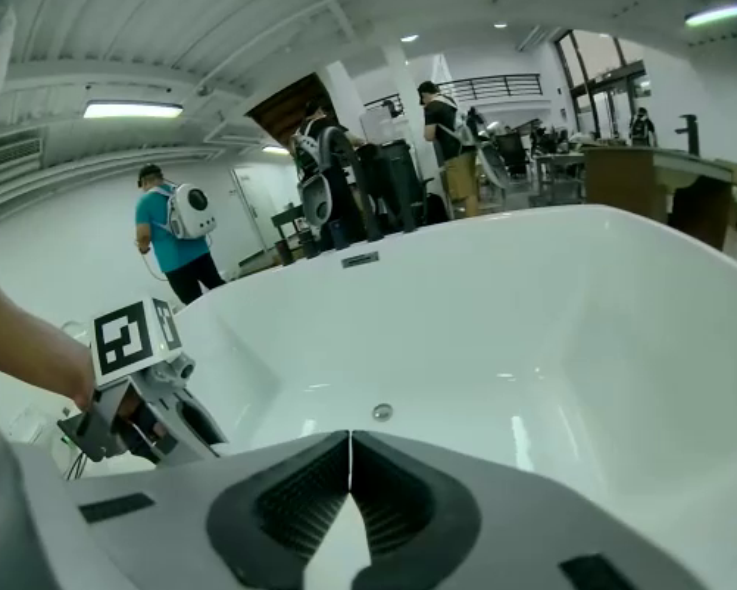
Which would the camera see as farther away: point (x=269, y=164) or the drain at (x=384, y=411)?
point (x=269, y=164)
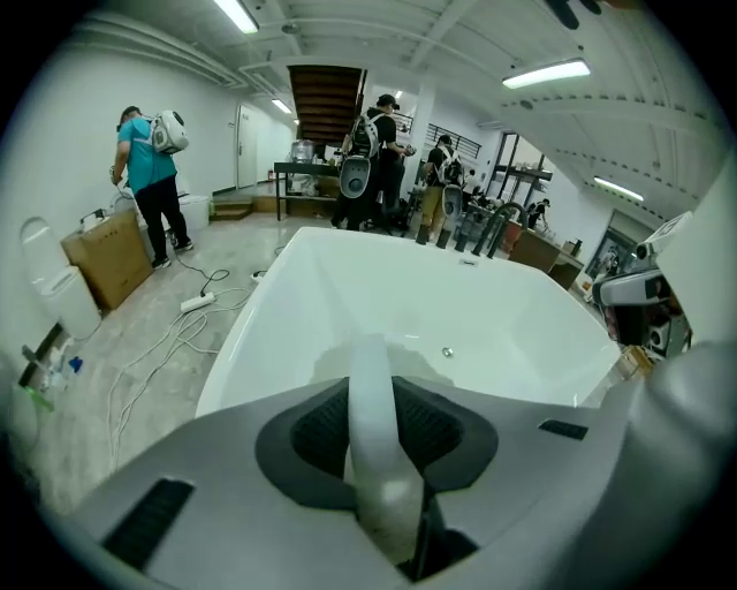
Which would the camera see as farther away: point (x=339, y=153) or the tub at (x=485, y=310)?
point (x=339, y=153)
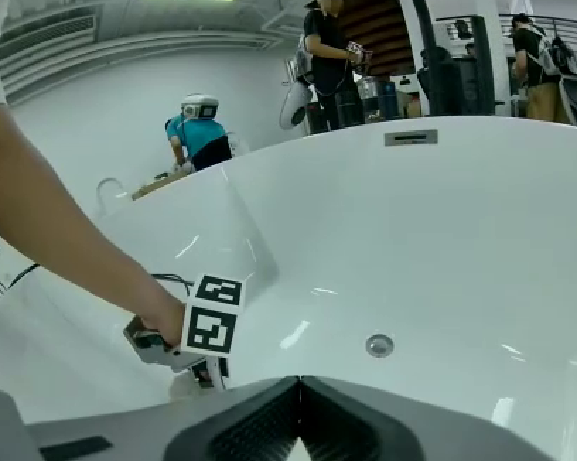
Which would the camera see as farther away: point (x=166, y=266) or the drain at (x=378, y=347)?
point (x=166, y=266)
